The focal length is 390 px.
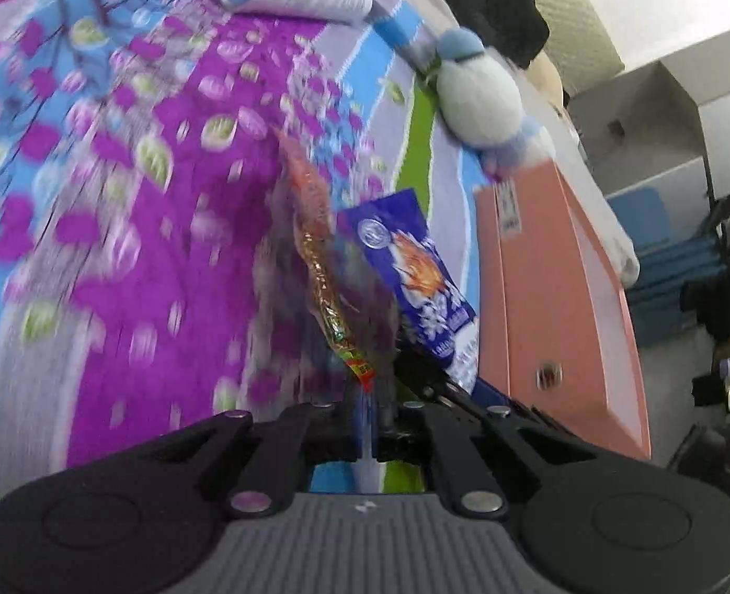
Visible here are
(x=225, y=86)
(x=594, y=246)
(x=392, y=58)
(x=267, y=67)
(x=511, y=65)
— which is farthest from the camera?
(x=511, y=65)

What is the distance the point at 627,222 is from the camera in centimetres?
170.3

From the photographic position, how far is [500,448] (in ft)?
0.267

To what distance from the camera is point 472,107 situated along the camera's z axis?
0.454 metres

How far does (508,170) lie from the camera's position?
53.7 cm

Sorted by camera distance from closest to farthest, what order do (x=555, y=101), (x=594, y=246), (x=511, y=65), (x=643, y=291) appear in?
(x=594, y=246), (x=511, y=65), (x=555, y=101), (x=643, y=291)

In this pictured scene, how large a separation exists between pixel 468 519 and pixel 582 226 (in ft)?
1.785

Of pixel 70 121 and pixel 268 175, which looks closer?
pixel 70 121

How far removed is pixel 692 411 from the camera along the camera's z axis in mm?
1677

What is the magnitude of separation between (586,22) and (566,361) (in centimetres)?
201.8

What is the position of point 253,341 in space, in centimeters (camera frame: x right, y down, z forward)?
(-5.6, 2.2, 19.2)

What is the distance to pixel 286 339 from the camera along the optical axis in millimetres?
206

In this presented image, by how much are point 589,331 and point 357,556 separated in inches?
12.03

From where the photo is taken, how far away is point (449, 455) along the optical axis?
7.5 cm

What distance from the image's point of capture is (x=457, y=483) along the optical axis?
6.5 centimetres

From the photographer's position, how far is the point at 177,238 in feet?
0.594

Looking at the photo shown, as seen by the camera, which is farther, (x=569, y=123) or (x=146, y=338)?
(x=569, y=123)

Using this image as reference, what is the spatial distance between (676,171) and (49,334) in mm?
2402

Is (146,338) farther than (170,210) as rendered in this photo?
No

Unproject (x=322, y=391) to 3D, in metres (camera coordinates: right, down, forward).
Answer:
(-0.023, 0.052, 0.210)

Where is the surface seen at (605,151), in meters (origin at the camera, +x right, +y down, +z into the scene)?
(1.456, -0.878, 1.927)

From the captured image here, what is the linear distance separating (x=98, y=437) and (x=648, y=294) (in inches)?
111.20

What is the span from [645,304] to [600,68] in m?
1.514
